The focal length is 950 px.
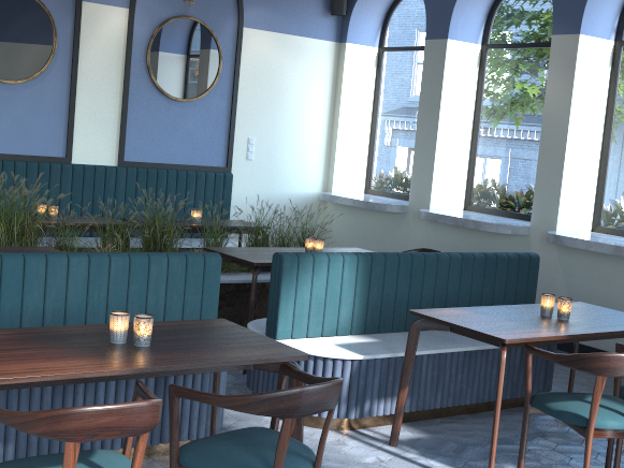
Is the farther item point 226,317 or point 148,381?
point 226,317

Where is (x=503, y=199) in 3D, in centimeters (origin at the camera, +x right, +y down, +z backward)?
(188, -34, -939)

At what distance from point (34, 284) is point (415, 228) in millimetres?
5644

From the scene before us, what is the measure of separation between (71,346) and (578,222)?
19.0 ft

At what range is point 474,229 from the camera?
29.6 feet

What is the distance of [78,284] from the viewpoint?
4.70 metres

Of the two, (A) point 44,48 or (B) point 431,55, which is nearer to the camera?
(A) point 44,48

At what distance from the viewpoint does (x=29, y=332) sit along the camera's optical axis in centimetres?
381

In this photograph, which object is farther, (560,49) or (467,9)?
(467,9)

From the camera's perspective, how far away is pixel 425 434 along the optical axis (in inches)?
215

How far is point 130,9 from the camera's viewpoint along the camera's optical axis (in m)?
9.15

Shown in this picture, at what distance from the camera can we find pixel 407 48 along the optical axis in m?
10.5

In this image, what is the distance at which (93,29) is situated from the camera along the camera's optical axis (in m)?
8.99

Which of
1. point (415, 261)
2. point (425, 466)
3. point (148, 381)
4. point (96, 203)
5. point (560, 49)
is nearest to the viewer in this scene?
point (148, 381)

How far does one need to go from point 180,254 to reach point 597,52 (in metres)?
4.79

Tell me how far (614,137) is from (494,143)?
1402mm

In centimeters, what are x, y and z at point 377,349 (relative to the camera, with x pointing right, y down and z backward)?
(38, 66, -549)

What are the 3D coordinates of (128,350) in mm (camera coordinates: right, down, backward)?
(-709, 449, -3667)

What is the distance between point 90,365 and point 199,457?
511mm

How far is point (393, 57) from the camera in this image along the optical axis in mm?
10723

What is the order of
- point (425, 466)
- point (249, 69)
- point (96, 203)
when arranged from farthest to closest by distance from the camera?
point (249, 69)
point (96, 203)
point (425, 466)

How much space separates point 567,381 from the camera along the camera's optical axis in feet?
23.2

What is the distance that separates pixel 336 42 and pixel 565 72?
10.6 feet
